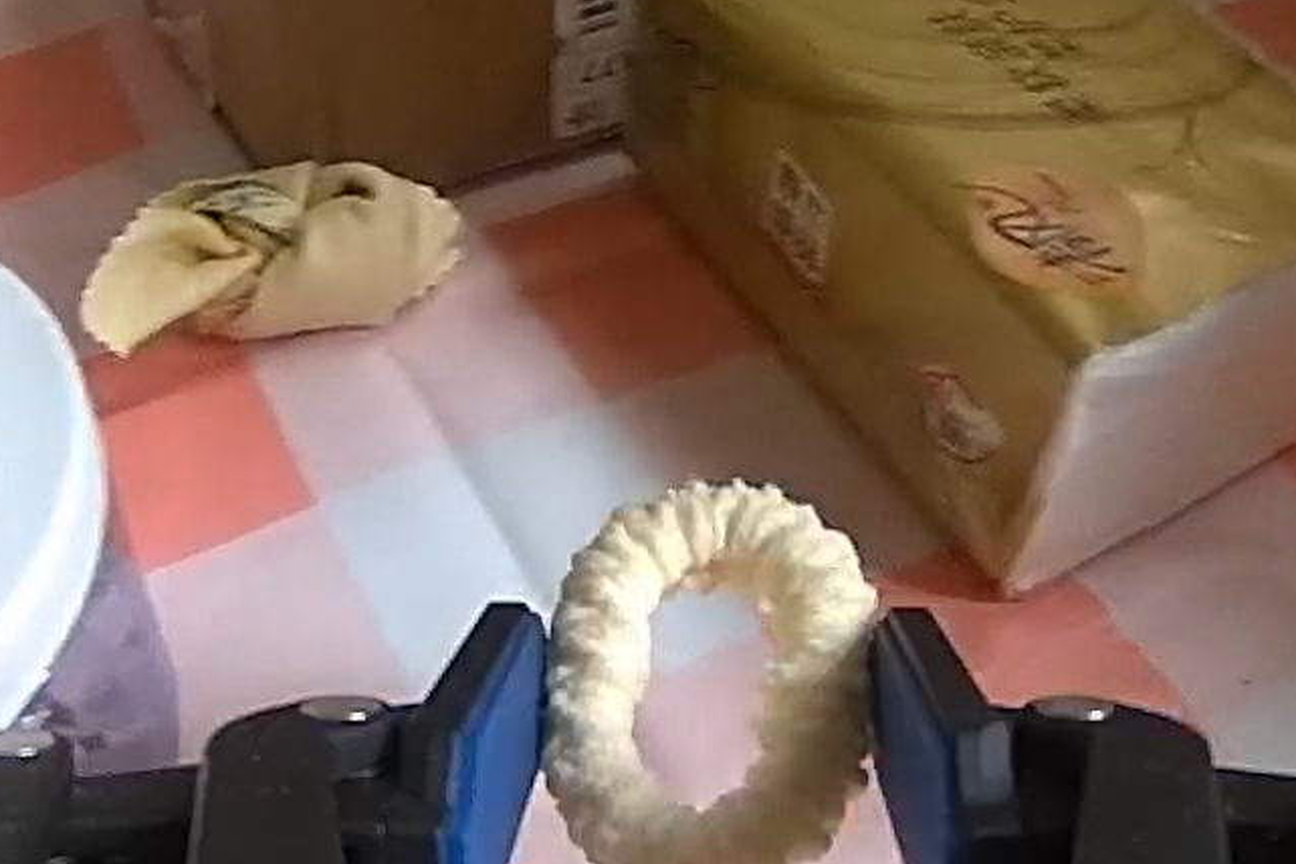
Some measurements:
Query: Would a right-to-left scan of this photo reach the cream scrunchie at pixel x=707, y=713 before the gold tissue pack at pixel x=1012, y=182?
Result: no
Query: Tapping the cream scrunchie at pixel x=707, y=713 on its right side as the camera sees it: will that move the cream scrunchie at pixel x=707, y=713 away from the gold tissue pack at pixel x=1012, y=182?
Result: yes
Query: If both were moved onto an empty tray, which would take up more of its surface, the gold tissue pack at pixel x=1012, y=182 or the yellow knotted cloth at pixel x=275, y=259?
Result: the gold tissue pack
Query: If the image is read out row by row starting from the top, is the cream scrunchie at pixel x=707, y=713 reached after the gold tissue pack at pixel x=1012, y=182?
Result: yes
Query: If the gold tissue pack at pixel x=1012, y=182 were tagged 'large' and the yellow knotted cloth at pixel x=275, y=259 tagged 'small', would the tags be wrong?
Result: no
